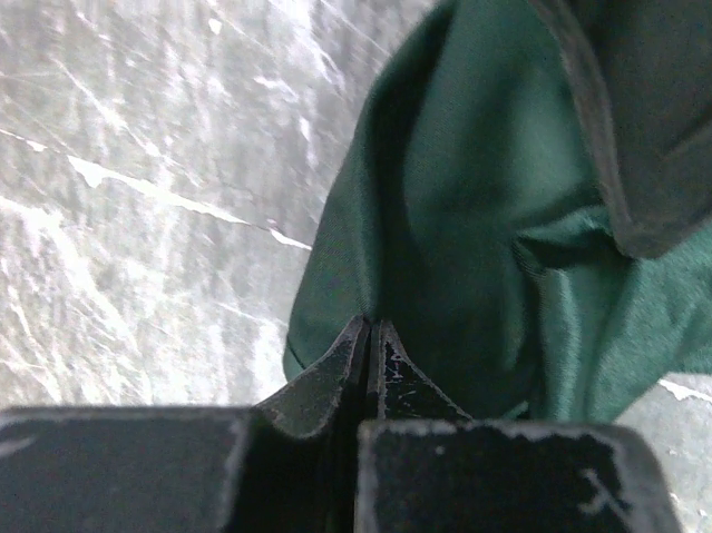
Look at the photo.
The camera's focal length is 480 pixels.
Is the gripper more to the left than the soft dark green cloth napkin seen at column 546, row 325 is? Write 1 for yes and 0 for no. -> 1
